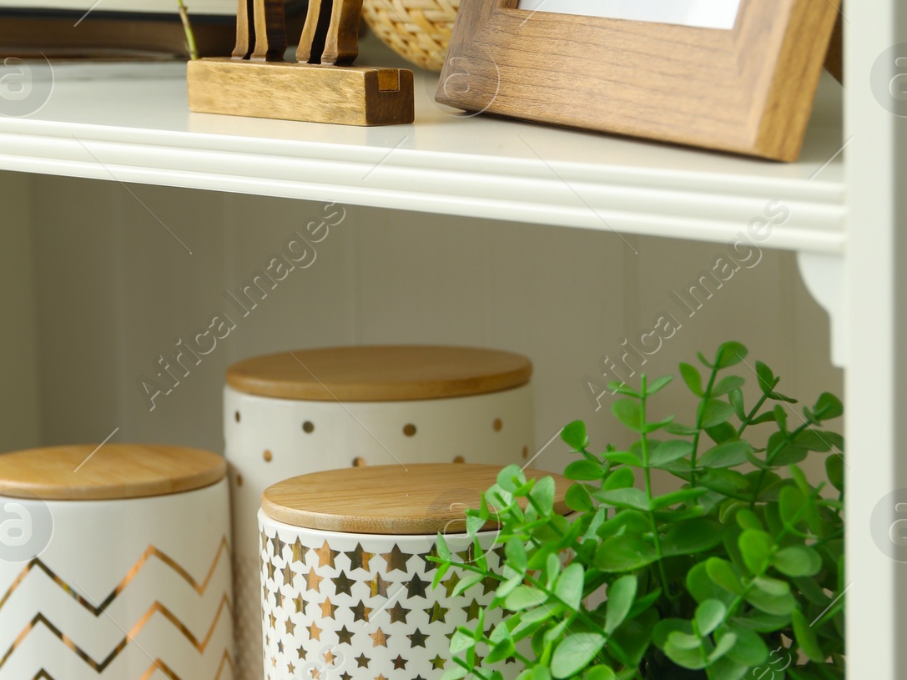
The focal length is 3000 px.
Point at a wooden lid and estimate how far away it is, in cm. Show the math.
Pixel: (379, 374)
Endpoints: (227, 378), (527, 370)
Apparent size = sqrt((527 - 227)^2 + (378 - 370)^2) = 300 px
Real size ≈ 11.7 cm
Distance = focal length * real size / apparent size = 3000 * 11.7 / 300 = 117.0 cm
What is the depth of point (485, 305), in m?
1.313
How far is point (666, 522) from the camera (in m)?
0.971
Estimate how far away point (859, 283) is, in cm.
86.2
